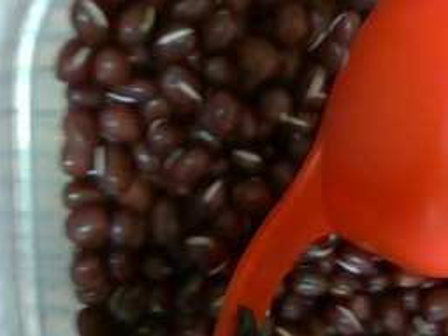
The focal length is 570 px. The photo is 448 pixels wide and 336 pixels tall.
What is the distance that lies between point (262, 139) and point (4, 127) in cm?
6.7

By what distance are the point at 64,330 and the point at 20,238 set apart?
0.03 meters

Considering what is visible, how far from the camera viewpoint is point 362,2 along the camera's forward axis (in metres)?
0.12

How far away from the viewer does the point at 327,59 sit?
0.383 feet

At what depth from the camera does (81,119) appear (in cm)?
12.2

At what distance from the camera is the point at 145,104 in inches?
4.80

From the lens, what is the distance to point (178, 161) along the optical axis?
120 mm

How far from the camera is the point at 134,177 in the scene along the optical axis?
122 millimetres

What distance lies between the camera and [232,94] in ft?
0.39

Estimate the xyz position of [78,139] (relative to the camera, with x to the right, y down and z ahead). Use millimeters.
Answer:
(-31, -6, 122)

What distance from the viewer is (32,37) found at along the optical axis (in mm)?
138

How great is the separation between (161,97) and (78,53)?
0.065ft

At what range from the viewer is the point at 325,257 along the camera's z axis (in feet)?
0.41

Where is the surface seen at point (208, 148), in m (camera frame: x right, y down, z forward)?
(-0.003, -0.004, 0.120)

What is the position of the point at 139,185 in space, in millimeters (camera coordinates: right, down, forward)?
(-18, 4, 122)

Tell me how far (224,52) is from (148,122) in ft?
0.07

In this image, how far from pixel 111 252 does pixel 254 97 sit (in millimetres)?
45
